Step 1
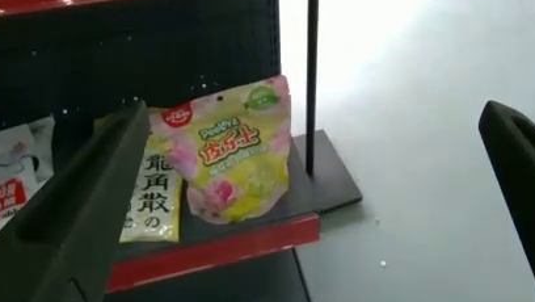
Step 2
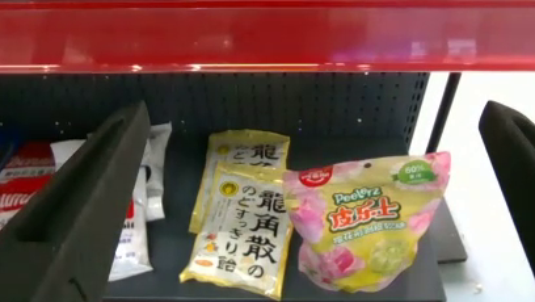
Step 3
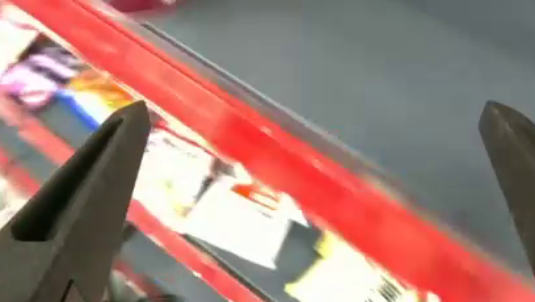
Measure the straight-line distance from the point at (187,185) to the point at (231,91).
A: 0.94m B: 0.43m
B

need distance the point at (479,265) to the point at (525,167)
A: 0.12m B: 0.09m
A

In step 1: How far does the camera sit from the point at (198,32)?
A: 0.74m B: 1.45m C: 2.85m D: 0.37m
A

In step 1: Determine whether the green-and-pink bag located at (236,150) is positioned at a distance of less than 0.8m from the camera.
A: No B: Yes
B

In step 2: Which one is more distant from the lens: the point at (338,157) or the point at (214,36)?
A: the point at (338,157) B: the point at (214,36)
A

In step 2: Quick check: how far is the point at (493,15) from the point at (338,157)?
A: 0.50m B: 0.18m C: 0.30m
A

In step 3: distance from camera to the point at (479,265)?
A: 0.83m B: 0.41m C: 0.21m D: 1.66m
C

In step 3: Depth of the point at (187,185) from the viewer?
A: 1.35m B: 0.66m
B

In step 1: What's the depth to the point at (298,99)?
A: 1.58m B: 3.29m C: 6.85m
A

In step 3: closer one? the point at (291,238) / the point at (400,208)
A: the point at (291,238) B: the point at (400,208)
B

